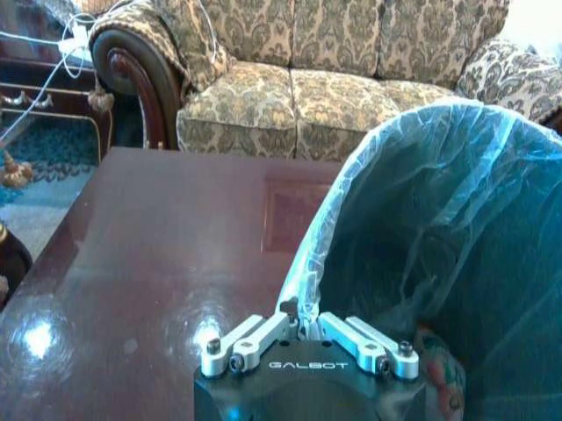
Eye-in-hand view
[request] what is distance of the white plastic liner near 385,175 to the camera
Options: 1.148 metres | 0.526 metres | 0.241 metres | 2.508 metres
[reply] 0.241 metres
[request] how far is it the white plastic liner near 385,175 to the point at 396,68
Options: 5.459 metres | 1.704 metres | 3.050 metres
[reply] 1.704 metres
[request] What is the depth value of the point at 463,329?
Options: 0.198 metres | 0.297 metres
[reply] 0.297 metres
[request] Estimate how far from the lens the point at 21,38 is.
Options: 2.137 metres | 1.278 metres
[reply] 1.278 metres
